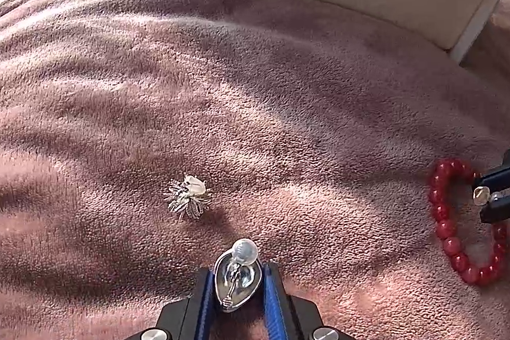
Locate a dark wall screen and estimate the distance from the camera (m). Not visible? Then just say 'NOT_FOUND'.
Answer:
NOT_FOUND
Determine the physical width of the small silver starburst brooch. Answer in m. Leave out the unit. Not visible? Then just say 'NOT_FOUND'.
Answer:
0.019
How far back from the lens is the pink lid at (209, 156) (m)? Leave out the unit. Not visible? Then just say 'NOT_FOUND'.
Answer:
NOT_FOUND
